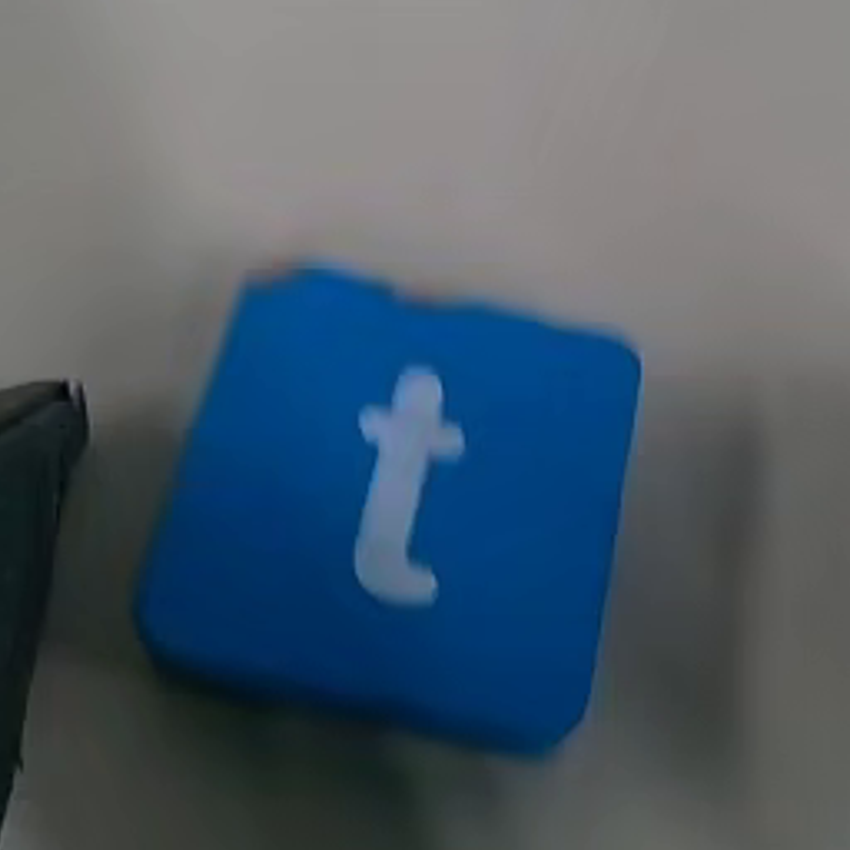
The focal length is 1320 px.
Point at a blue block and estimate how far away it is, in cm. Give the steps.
Position in the image: (386, 539)
Endpoints: (185, 457), (613, 554)
Size in the image = √((613 - 185)² + (554 - 457)²) = 439 px
Physical size ≈ 3.3 cm
Depth = focal length × physical size / size in the image = 1320 × 3.3 / 439 = 9.9 cm
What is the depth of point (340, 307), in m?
0.11
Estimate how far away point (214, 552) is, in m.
0.10
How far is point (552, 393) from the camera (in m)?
0.10
